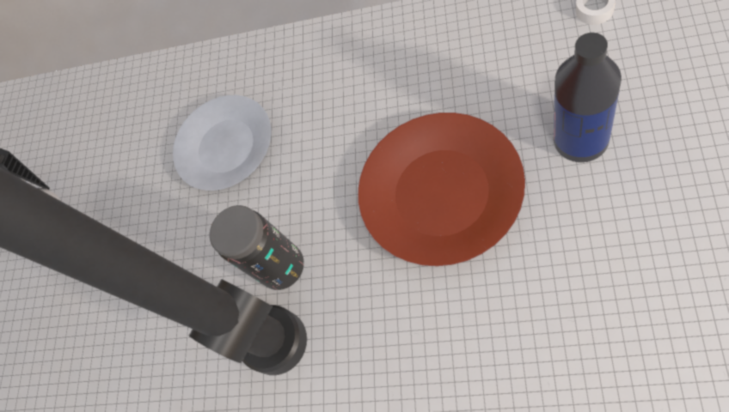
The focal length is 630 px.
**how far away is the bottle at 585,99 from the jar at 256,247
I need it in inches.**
14.9 in

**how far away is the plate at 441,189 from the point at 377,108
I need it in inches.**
6.2 in

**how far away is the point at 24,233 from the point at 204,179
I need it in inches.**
18.4 in

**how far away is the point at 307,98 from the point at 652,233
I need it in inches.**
19.2 in

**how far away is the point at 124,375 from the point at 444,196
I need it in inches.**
18.6 in

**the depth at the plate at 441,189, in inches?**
31.2 in

